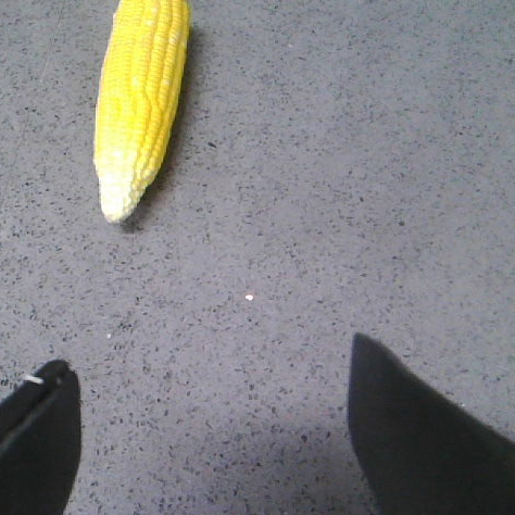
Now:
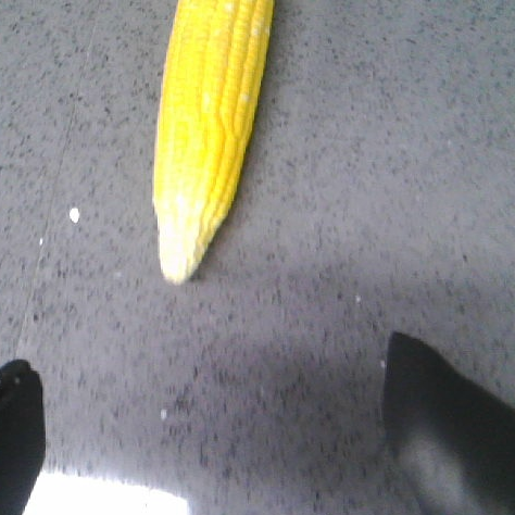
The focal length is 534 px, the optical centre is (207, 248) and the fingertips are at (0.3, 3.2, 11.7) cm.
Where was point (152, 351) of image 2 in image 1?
[98, 287]
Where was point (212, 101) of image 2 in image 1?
[139, 82]
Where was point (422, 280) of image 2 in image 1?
[327, 218]
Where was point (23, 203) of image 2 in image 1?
out of view
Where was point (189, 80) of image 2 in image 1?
[120, 70]
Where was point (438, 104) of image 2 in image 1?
[328, 98]
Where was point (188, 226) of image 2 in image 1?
[123, 173]
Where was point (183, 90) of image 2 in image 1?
[115, 77]
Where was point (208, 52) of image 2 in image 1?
[134, 51]
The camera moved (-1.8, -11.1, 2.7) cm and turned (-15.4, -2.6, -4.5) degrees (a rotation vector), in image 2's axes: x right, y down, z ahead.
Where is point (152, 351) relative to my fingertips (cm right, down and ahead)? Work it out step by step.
In image 1: (98, 287)
Lens distortion: small
Corrected for the turn = (98, 287) rotated by (15.4, 2.6, 4.5) degrees = (124, 135)
Shift in y = 135 - 351 = -216 px
Pixels from centre = 135 - 248 = -113 px
Depth = (focal length * move down - pixels from centre * move ahead) / shift = (534 * (-11.1) - (-113) * 2.7) / (-216) = (-5927.4 - (-305.1)) / (-216) = -5622.3 / (-216) = 26.0 cm
Right of the camera = (x - centre x) * depth / focal length = (152 - 207) * 26.0 / 534 = -2.7 cm
Down from the camera = (y - centre y) * depth / focal length = (351 - 248) * 26.0 / 534 = 5.0 cm
Offset = (right, down, depth) - fingertips = (-2.7, 5.0, 26.0) - (0.3, 3.2, 11.7) = (-3.0, 1.8, 14.3) cm
Would the fingertips close on that exact spot? no
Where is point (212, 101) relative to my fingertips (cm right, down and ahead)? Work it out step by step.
In image 1: (139, 82)
Lens distortion: small
Corrected for the turn = (139, 82) rotated by (15.4, 2.6, 4.5) degrees = (177, -98)
Shift in y = -98 - 101 = -199 px
Pixels from centre = -98 - 248 = -346 px
Depth = (focal length * move down - pixels from centre * move ahead) / shift = (534 * (-11.1) - (-346) * 2.7) / (-199) = (-5927.4 - (-934.2)) / (-199) = -4993.2 / (-199) = 25.1 cm
Right of the camera = (x - centre x) * depth / focal length = (212 - 207) * 25.1 / 534 = 0.2 cm
Down from the camera = (y - centre y) * depth / focal length = (101 - 248) * 25.1 / 534 = -6.9 cm
Offset = (right, down, depth) - fingertips = (0.2, -6.9, 25.1) - (0.3, 3.2, 11.7) = (-0.1, -10.1, 13.4) cm
Would the fingertips close on that exact spot? no
